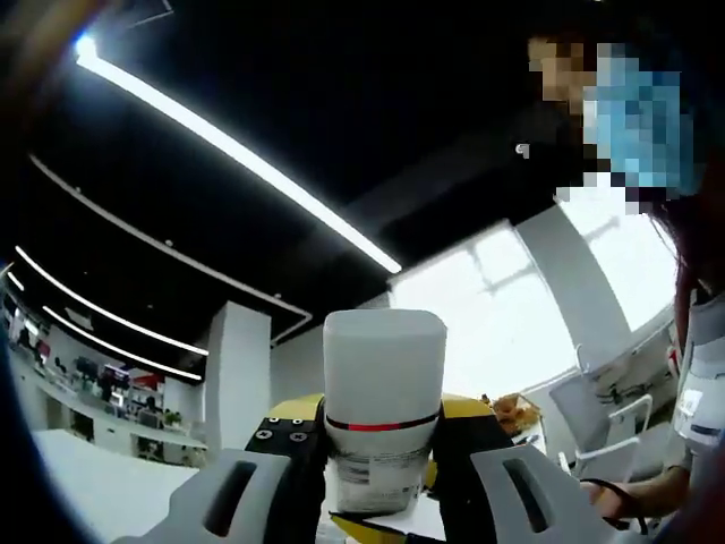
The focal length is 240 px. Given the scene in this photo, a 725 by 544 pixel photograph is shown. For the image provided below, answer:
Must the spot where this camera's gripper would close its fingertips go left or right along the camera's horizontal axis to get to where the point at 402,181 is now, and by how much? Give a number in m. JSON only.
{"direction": "right", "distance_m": 0.260}

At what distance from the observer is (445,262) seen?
2.622m

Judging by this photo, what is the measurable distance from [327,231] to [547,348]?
233.8 centimetres

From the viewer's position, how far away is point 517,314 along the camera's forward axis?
6.341 ft

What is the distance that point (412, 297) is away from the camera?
2.732 metres

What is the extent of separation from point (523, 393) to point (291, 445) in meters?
2.150

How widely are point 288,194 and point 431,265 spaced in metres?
1.772

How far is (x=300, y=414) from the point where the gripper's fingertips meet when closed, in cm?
4.8

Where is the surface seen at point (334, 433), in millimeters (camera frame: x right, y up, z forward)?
(-14, -54, 74)

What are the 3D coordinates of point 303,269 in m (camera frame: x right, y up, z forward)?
(-0.800, 0.176, 2.634)

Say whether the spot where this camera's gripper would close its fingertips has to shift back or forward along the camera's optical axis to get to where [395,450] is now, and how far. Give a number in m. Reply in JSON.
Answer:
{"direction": "back", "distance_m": 0.053}

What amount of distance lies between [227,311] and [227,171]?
179.4cm

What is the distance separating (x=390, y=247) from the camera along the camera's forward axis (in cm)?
257.8

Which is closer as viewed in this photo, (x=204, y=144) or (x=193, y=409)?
(x=204, y=144)

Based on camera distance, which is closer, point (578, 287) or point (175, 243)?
point (578, 287)

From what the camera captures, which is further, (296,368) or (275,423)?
(296,368)

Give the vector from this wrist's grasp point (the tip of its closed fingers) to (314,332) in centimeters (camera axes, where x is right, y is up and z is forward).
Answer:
(-84.8, -63.6, 320.1)

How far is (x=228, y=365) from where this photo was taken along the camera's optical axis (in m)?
2.402

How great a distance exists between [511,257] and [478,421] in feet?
8.268

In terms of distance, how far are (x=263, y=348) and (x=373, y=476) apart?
130.72 inches

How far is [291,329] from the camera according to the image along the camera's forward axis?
11.372ft

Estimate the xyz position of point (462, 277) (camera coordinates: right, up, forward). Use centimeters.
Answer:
(94.9, 8.1, 243.1)

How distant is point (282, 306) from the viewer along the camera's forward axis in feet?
9.776

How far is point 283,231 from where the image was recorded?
2201mm

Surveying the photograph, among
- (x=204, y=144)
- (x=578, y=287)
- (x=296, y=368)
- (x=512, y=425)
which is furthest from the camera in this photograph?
(x=296, y=368)

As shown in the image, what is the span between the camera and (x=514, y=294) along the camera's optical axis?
2.017 meters

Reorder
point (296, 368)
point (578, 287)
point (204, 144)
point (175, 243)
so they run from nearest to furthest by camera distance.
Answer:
point (204, 144), point (578, 287), point (175, 243), point (296, 368)
